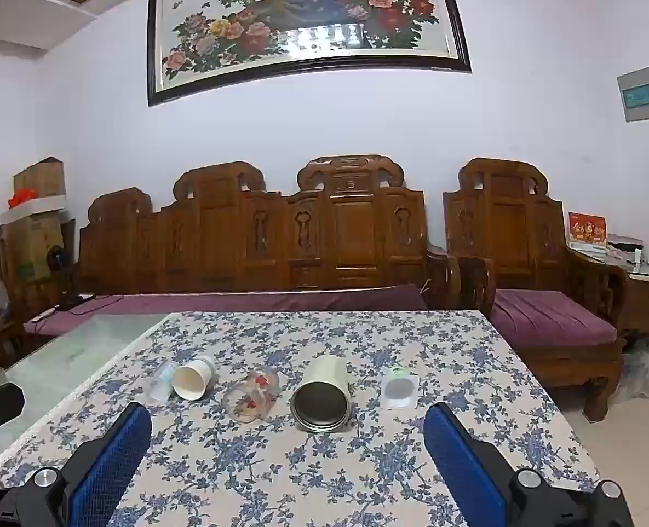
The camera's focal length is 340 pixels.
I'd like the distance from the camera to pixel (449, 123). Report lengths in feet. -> 5.1 ft from the camera.
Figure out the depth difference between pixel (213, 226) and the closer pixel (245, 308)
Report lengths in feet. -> Roughly 1.0 ft.
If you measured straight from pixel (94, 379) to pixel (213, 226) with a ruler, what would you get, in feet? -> That's roughly 4.0 ft.
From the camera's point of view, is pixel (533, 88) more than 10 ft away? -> Nope.
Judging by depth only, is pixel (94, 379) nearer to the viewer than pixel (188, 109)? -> Yep.
